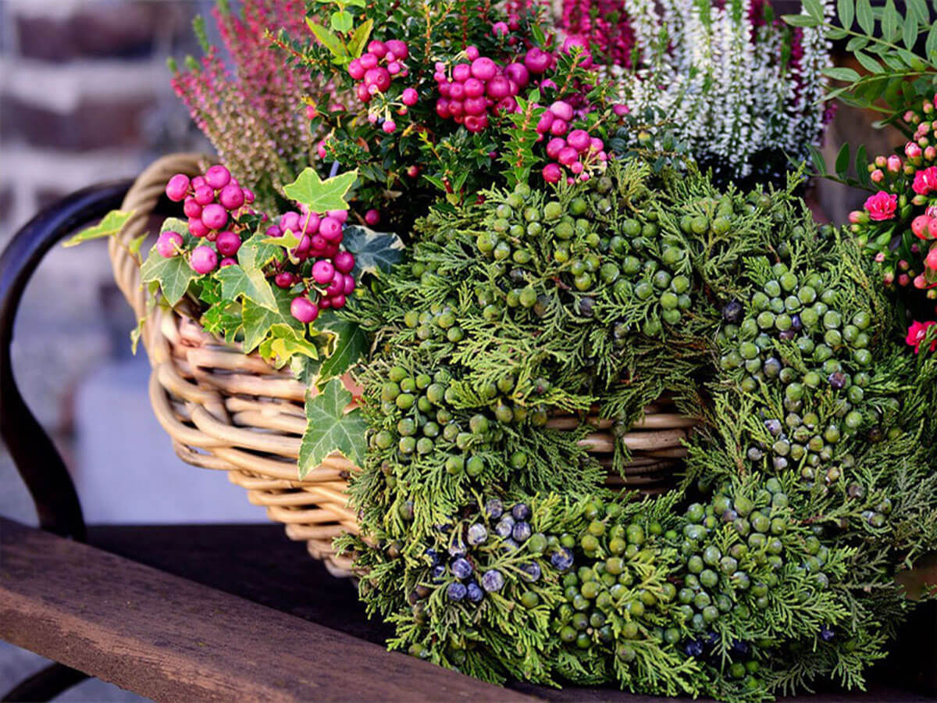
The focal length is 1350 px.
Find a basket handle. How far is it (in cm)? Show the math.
Location: (140, 224)
Endpoints: (151, 359), (164, 156)
Size in pixels = √((164 - 151)² + (359 - 156)²) = 203 px
Real size ≈ 11.5 cm
Depth = focal length · real size / size in pixels = 1350 · 11.5 / 203 = 76.5 cm
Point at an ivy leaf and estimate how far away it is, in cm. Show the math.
Location: (331, 428)
Endpoints: (304, 477), (341, 381)
Size in pixels = √((341 - 304)² + (477 - 381)²) = 103 px
Real size ≈ 4.8 cm
Depth = focal length · real size / size in pixels = 1350 · 4.8 / 103 = 62.9 cm
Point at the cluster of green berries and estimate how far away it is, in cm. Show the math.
Location: (613, 586)
Endpoints: (609, 505), (624, 662)
Size in pixels = √((624 - 609)² + (662 - 505)²) = 158 px
Real size ≈ 7.0 cm
Depth = focal length · real size / size in pixels = 1350 · 7.0 / 158 = 59.8 cm
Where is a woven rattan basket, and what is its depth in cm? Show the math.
Location: (273, 416)
Endpoints: (151, 360), (667, 487)
Size in pixels = √((667 - 151)² + (487 - 360)²) = 531 px
Real size ≈ 27.5 cm
Depth = focal length · real size / size in pixels = 1350 · 27.5 / 531 = 69.9 cm
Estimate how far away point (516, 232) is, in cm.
60.7
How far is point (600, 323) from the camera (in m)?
0.62
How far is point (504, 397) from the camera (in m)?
0.61
